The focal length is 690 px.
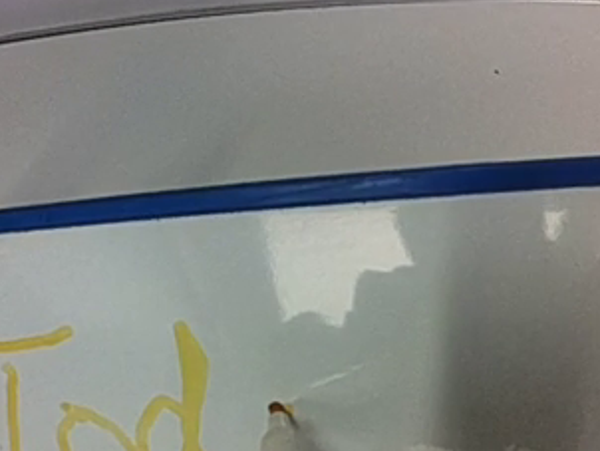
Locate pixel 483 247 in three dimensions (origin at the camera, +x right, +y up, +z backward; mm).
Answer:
(35, -4, -128)

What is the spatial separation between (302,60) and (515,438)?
0.439 meters

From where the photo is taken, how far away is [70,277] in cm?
14.7

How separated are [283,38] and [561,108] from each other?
0.248m

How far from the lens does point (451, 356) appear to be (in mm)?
134

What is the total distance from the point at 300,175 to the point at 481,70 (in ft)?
0.507

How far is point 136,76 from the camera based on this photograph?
58.8 centimetres

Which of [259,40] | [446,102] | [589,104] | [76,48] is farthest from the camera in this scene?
[76,48]

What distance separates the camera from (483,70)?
47.0 centimetres

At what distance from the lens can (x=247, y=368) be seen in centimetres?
14.3

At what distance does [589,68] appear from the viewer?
0.444 m

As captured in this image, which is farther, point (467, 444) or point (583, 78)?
point (583, 78)

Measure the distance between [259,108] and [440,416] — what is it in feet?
1.283

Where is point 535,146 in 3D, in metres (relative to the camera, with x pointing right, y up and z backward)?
(0.146, 0.050, -0.407)

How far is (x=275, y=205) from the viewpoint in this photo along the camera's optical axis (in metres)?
0.134

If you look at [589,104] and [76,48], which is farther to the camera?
[76,48]

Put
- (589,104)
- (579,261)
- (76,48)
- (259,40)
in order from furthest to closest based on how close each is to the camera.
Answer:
(76,48) → (259,40) → (589,104) → (579,261)

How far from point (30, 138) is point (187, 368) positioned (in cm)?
48.3

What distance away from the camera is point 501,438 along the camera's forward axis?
135mm

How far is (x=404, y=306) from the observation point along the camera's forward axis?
0.439 ft

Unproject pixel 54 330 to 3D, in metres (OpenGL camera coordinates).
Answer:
(-0.057, -0.024, -0.151)

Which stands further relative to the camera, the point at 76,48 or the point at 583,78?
the point at 76,48

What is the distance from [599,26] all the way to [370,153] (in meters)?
0.216
